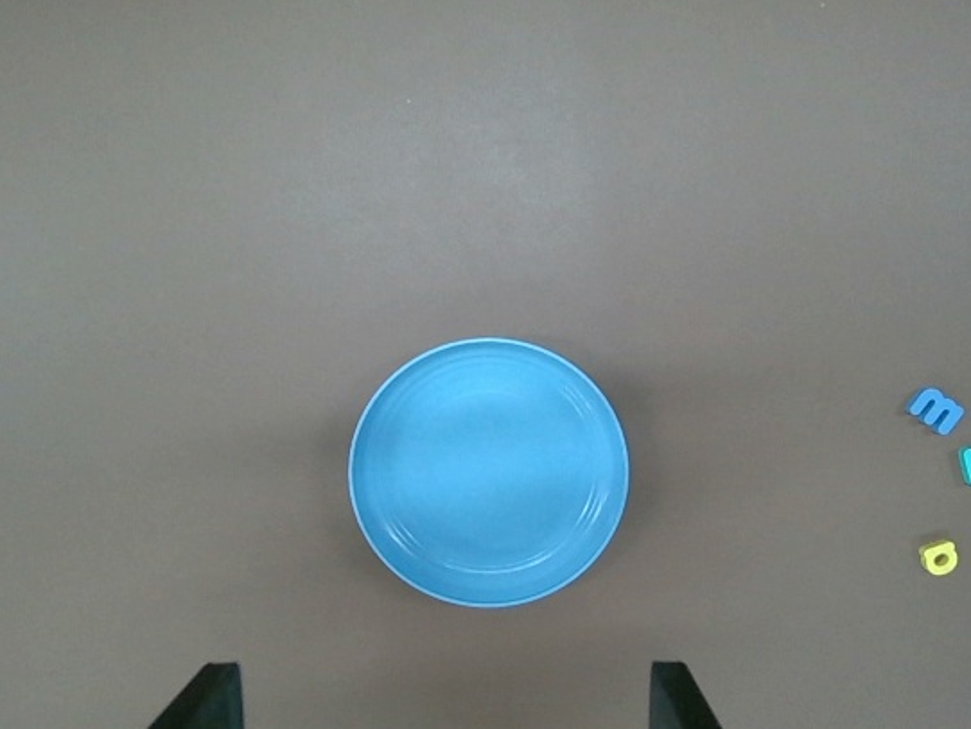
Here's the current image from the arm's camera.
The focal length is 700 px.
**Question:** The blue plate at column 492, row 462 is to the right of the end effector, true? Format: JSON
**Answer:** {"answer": true}

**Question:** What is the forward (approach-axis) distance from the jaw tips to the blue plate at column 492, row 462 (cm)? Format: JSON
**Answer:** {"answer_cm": 34.5}

